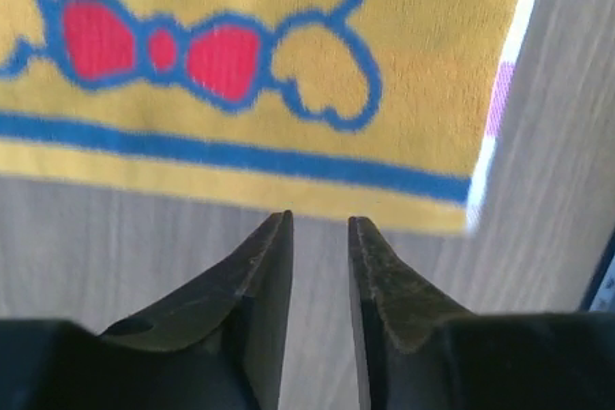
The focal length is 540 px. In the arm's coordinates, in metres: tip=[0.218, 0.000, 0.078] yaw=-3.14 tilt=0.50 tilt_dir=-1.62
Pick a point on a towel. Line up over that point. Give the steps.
Towel: pixel (272, 21)
Where the gripper would land: (321, 140)
Error right in the picture ≈ -0.017 m
Error up in the picture ≈ 0.047 m
Picture right, in the arm's axes = (cos(yaw), sin(yaw)) = (cos(-3.14), sin(-3.14)) = (-1.000, -0.002)
Picture up, in the arm's axes = (-sin(yaw), cos(yaw)) = (0.002, -1.000)
Move = error right × picture right + error up × picture up = -0.017 × (-1.000, -0.002) + 0.047 × (0.002, -1.000) = (0.017, -0.047) m
Goal = tip + move = (0.218, 0.000) + (0.017, -0.047) = (0.235, -0.047) m
Length of the move = √(0.017² + (-0.047)²) = 0.050 m
Already lined up (within 0.02 m)? 0.050 ≥ 0.02, so no
